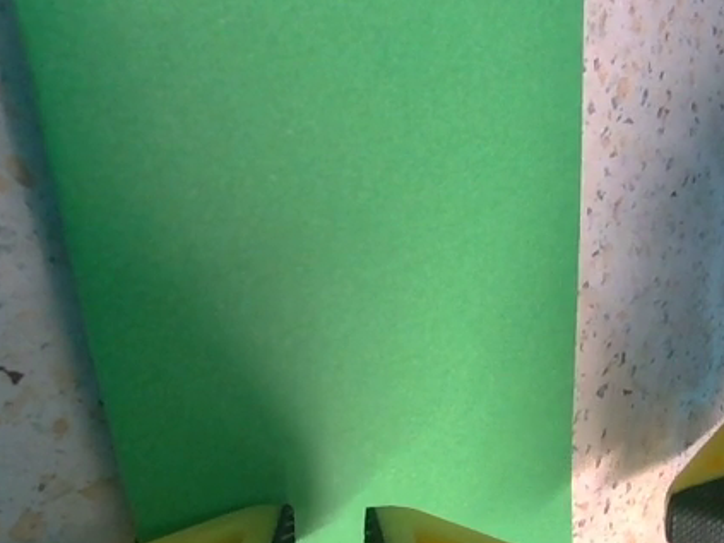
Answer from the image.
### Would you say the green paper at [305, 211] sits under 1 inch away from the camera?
no

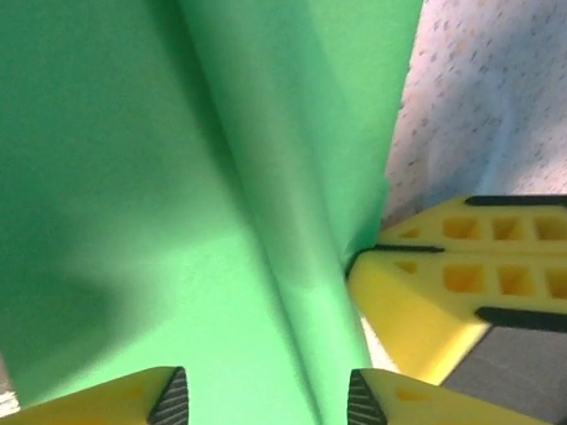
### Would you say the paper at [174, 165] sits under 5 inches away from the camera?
yes

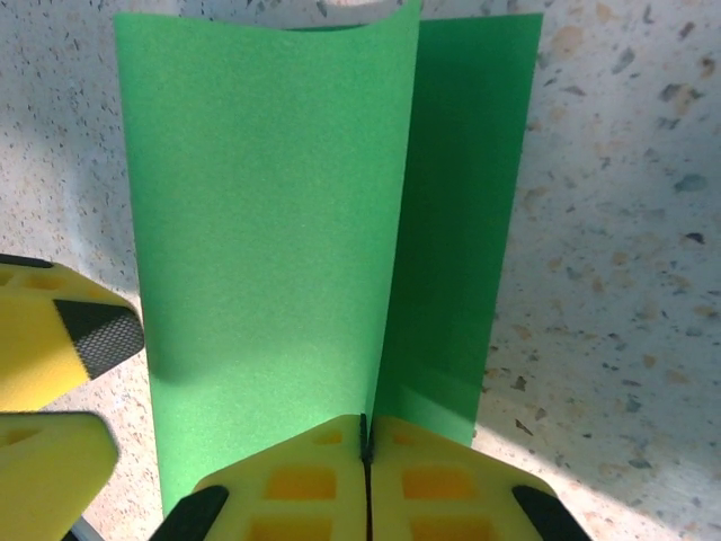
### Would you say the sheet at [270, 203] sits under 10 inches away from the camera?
yes

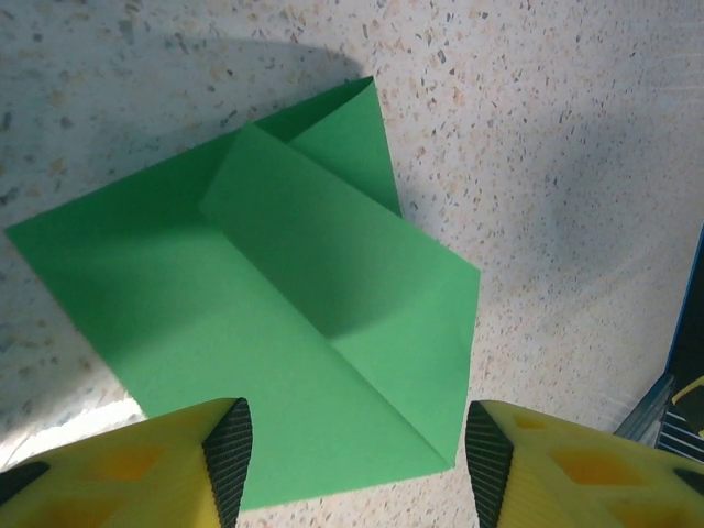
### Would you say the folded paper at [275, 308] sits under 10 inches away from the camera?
yes

